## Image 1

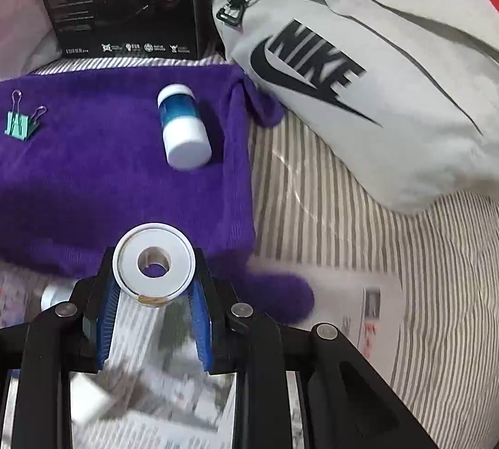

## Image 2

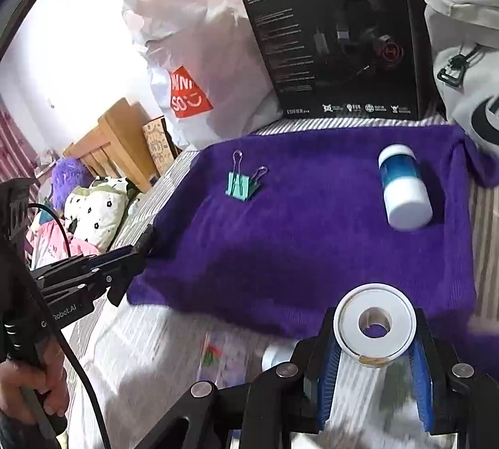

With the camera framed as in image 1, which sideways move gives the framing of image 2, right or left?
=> left
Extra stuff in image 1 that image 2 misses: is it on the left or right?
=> right
